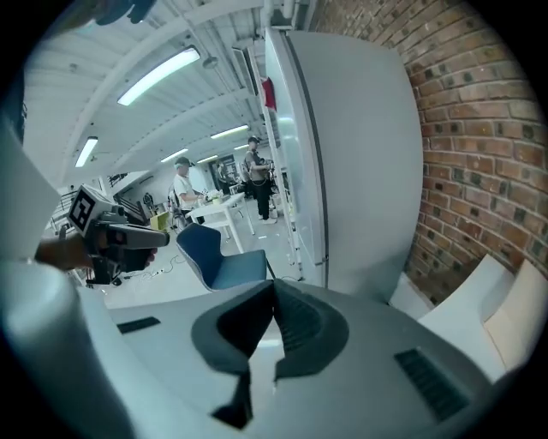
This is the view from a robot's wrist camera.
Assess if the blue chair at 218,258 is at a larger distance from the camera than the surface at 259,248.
No
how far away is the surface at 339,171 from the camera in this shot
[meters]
Roughly 0.351 m
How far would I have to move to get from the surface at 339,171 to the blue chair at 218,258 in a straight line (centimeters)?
Roughly 102.6 cm
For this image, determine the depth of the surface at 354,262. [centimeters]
Roughly 47.5 cm
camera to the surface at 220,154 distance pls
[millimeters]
Roughly 3777 mm
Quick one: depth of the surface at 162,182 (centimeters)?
Roughly 369.6 cm
